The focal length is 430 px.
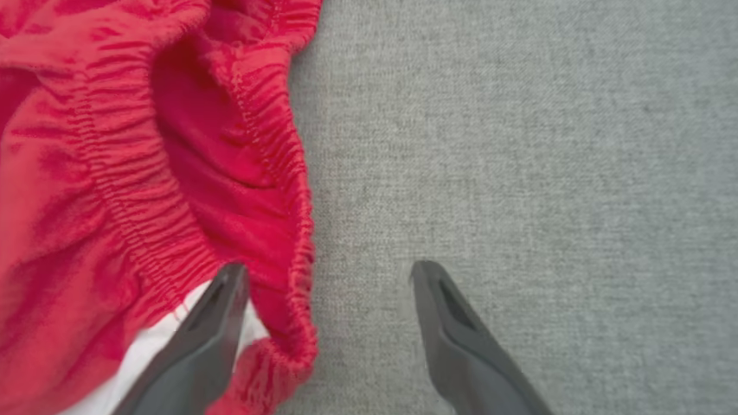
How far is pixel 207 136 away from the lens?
0.135 metres

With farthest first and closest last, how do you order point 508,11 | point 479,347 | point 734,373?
point 508,11
point 734,373
point 479,347

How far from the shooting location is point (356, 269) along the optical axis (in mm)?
123

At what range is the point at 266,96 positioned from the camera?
13.3 centimetres

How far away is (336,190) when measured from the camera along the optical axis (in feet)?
0.433

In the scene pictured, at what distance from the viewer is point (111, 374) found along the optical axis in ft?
0.382

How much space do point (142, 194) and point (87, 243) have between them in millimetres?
23

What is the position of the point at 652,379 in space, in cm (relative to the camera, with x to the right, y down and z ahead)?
(6.9, 4.2, 10.9)

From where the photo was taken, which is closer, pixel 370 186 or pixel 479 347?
pixel 479 347

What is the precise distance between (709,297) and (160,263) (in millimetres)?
145

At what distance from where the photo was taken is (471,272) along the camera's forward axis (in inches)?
4.76

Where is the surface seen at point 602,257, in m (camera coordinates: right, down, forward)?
(0.061, 0.013, 0.120)

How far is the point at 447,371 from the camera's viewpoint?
3.16 inches

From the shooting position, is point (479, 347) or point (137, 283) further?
point (137, 283)

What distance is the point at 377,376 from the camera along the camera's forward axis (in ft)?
0.372

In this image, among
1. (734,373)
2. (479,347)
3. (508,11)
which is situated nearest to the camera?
(479,347)

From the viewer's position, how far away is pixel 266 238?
0.422 feet

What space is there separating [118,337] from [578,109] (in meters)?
0.154

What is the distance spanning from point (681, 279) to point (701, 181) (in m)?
0.029

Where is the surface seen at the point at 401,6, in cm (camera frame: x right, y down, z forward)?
(1.1, -7.2, 16.0)

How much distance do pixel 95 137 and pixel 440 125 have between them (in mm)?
101

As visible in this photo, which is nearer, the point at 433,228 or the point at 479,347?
the point at 479,347

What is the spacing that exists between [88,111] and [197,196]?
1.53 inches
